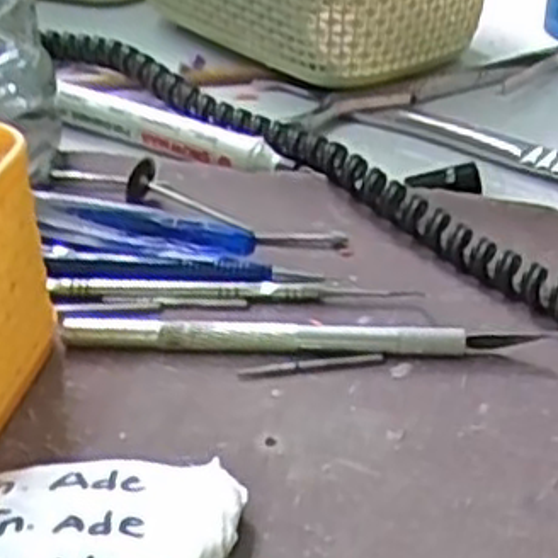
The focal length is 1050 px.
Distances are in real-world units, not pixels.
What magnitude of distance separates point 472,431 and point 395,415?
2.1 cm

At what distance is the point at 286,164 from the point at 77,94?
0.326ft

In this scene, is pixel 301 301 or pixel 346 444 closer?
pixel 346 444

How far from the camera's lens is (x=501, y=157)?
397mm

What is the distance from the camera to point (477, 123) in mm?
408

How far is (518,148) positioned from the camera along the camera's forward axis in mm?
394

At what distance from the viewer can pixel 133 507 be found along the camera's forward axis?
9.16 inches

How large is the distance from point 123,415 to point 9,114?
0.170 m

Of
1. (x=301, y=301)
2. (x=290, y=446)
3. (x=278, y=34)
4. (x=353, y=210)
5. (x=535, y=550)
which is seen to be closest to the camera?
(x=535, y=550)

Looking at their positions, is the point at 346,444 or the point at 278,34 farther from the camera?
the point at 278,34

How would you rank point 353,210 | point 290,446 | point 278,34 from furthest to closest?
point 278,34, point 353,210, point 290,446

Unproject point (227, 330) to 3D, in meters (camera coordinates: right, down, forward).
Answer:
(-0.015, 0.015, 0.303)

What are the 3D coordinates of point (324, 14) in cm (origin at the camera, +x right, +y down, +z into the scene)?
(1.8, -10.3, 41.5)

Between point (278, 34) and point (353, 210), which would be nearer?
point (353, 210)

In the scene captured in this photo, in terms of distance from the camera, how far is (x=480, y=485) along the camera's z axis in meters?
0.258

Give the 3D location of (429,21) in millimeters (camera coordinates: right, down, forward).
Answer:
(63, -107, 438)

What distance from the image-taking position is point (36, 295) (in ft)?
0.958

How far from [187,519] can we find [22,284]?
87 mm

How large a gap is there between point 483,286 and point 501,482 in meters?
0.083

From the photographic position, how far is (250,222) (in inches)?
14.18

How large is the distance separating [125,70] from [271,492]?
256 mm

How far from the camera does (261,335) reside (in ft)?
0.987

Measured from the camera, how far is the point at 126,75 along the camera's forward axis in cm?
45.5
